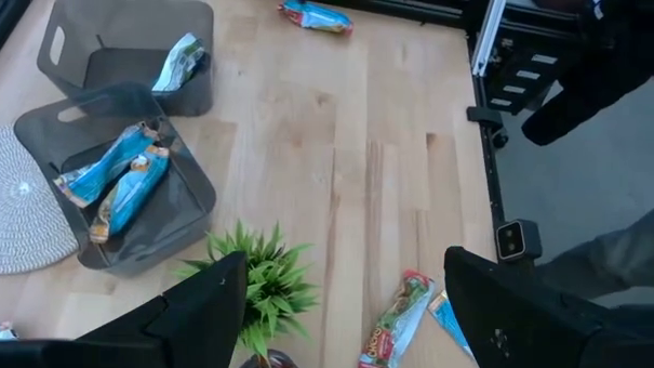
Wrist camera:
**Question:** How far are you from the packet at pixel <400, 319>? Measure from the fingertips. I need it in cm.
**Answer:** 32.7 cm

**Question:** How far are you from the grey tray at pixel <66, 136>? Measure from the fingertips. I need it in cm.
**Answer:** 42.8 cm

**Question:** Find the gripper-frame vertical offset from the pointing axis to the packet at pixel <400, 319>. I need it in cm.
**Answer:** 21.1 cm down

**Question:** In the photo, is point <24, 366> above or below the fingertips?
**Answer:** below

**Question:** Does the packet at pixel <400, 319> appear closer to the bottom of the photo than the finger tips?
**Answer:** yes

